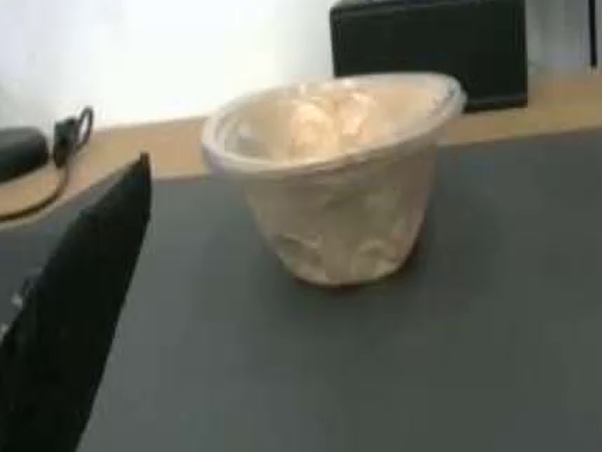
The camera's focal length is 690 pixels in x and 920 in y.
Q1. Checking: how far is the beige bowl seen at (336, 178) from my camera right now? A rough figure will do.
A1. 31 cm.

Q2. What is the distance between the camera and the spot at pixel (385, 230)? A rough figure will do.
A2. 36 cm.

